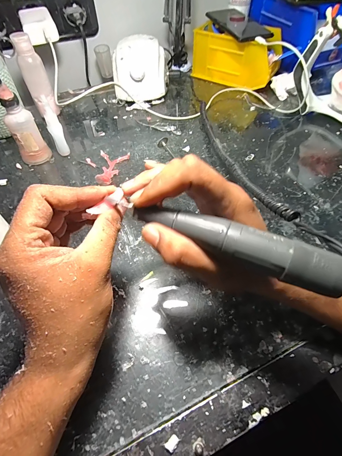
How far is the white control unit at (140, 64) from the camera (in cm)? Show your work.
Opposite edges: (142, 34), (142, 102)
Actual size ≈ 13.6 cm
Size in the image = 102 - 34 = 68 px
Focal length ≈ 250 px
Depth = focal length · actual size / size in the image = 250 · 13.6 / 68 = 50.0 cm
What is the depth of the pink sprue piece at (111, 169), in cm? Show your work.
Opposite edges: (106, 153), (99, 184)
Actual size ≈ 4.8 cm
Size in the image = √((106 - 99)² + (184 - 153)²) = 32 px
Depth = focal length · actual size / size in the image = 250 · 4.8 / 32 = 37.5 cm
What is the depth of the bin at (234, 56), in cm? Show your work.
Opposite edges: (193, 43), (280, 66)
Actual size ≈ 19.3 cm
Size in the image = √((280 - 193)² + (66 - 43)²) = 90 px
Depth = focal length · actual size / size in the image = 250 · 19.3 / 90 = 53.6 cm
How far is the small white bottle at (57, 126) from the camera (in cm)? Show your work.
Opposite edges: (40, 96), (68, 156)
Actual size ≈ 9.7 cm
Size in the image = √((68 - 40)² + (156 - 96)²) = 66 px
Depth = focal length · actual size / size in the image = 250 · 9.7 / 66 = 36.7 cm
